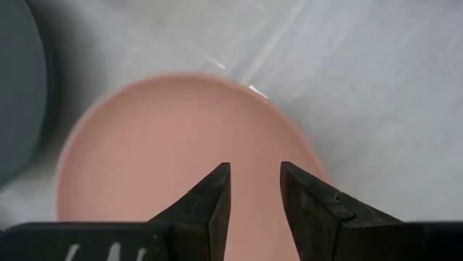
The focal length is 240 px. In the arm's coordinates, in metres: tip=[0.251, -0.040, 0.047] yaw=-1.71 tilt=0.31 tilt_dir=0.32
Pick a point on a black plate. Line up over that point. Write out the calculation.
Black plate: at (24, 86)
Going straight down, the gripper lands at: (259, 155)
Offset right in the image ≈ -0.175 m
Offset up in the image ≈ 0.050 m
Image right, in the arm's axes = (cos(yaw), sin(yaw)) = (cos(-1.71), sin(-1.71)) = (-0.139, -0.990)
Image up, in the arm's axes = (-sin(yaw), cos(yaw)) = (0.990, -0.139)
Move = offset right * image right + offset up * image up = -0.175 * (-0.139, -0.990) + 0.050 * (0.990, -0.139) = (0.074, 0.166) m
New position = tip + move = (0.251, -0.040) + (0.074, 0.166) = (0.325, 0.126) m
Length of the move = sqrt(0.074^2 + 0.166^2) = 0.182 m
Already lined up (within 0.02 m)? 0.182 >= 0.02, so no
